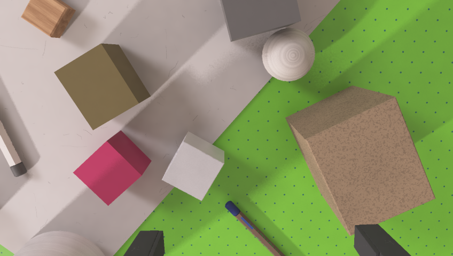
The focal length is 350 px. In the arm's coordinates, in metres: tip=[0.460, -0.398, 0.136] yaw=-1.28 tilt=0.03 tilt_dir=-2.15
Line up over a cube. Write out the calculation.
Cube: pixel (194, 166)
Going straight down, the gripper lands at: (242, 151)
Offset right in the picture ≈ -0.039 m
Offset up in the picture ≈ 0.000 m
Picture right, in the arm's axes = (cos(yaw), sin(yaw)) = (cos(-1.28), sin(-1.28)) = (0.287, -0.958)
Picture up, in the arm's axes = (-sin(yaw), cos(yaw)) = (0.958, 0.287)
Move = offset right × picture right + offset up × picture up = -0.039 × (0.287, -0.958) + 0.000 × (0.958, 0.287) = (-0.011, 0.037) m
New position = tip + move = (0.460, -0.398) + (-0.011, 0.037) = (0.449, -0.361) m
Length of the move = √((-0.011)² + 0.037²) = 0.039 m
Lined up to begin with (within 0.02 m)? 0.039 ≥ 0.02, so no
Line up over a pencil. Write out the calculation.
Pencil: pixel (252, 229)
Going straight down, the gripper lands at: (242, 151)
Offset right in the picture ≈ 0.007 m
Offset up in the picture ≈ -0.070 m
Picture right, in the arm's axes = (cos(yaw), sin(yaw)) = (cos(-1.28), sin(-1.28)) = (0.287, -0.958)
Picture up, in the arm's axes = (-sin(yaw), cos(yaw)) = (0.958, 0.287)
Move = offset right × picture right + offset up × picture up = 0.007 × (0.287, -0.958) + (-0.070) × (0.958, 0.287) = (-0.065, -0.027) m
New position = tip + move = (0.460, -0.398) + (-0.065, -0.027) = (0.395, -0.425) m
Length of the move = √((-0.065)² + (-0.027)²) = 0.070 m
Lined up to begin with (within 0.02 m)? 0.070 ≥ 0.02, so no
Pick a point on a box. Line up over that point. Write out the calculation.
Box: pixel (361, 156)
Going straight down, the gripper lands at: (242, 151)
Offset right in the picture ≈ 0.074 m
Offset up in the picture ≈ 0.017 m
Picture right, in the arm's axes = (cos(yaw), sin(yaw)) = (cos(-1.28), sin(-1.28)) = (0.287, -0.958)
Picture up, in the arm's axes = (-sin(yaw), cos(yaw)) = (0.958, 0.287)
Move = offset right × picture right + offset up × picture up = 0.074 × (0.287, -0.958) + 0.017 × (0.958, 0.287) = (0.038, -0.066) m
New position = tip + move = (0.460, -0.398) + (0.038, -0.066) = (0.498, -0.464) m
Length of the move = √(0.038² + (-0.066)²) = 0.076 m
Lined up to begin with (within 0.02 m)? 0.076 ≥ 0.02, so no
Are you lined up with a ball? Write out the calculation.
Ball: pixel (288, 54)
Going straight down, the gripper lands at: (242, 151)
Offset right in the picture ≈ 0.033 m
Offset up in the picture ≈ 0.082 m
Picture right, in the arm's axes = (cos(yaw), sin(yaw)) = (cos(-1.28), sin(-1.28)) = (0.287, -0.958)
Picture up, in the arm's axes = (-sin(yaw), cos(yaw)) = (0.958, 0.287)
Move = offset right × picture right + offset up × picture up = 0.033 × (0.287, -0.958) + 0.082 × (0.958, 0.287) = (0.088, -0.008) m
New position = tip + move = (0.460, -0.398) + (0.088, -0.008) = (0.548, -0.406) m
Length of the move = √(0.088² + (-0.008)²) = 0.088 m
Lined up (within 0.02 m)? 0.088 ≥ 0.02, so no
